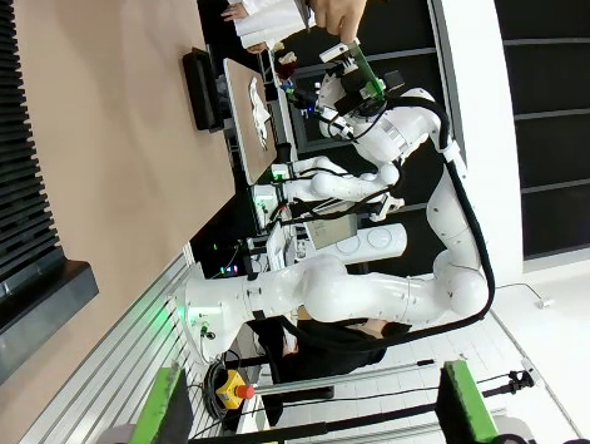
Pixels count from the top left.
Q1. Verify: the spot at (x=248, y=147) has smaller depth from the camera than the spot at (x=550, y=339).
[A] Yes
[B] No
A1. A

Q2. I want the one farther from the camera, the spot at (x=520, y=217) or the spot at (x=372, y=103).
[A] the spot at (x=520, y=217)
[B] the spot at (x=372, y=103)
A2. A

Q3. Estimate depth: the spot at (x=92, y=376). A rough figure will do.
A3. 2 ft

